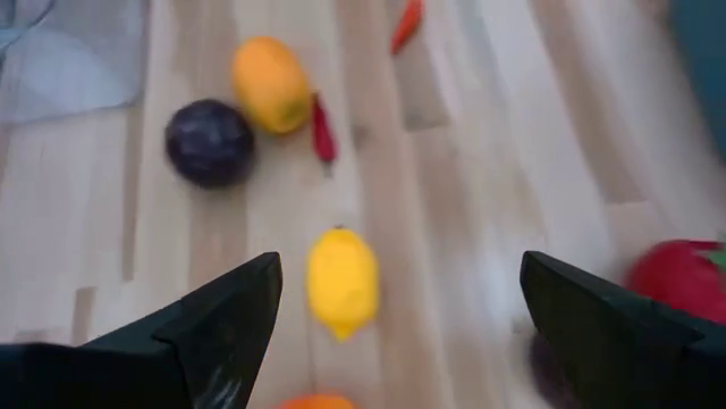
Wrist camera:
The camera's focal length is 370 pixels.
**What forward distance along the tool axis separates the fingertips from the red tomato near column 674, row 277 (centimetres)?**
about 8 cm

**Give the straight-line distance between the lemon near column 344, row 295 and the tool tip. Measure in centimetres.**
about 12 cm

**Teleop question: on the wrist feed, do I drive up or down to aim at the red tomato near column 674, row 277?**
down

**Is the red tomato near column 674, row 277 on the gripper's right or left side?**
right

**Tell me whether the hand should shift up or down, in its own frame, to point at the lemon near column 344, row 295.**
down

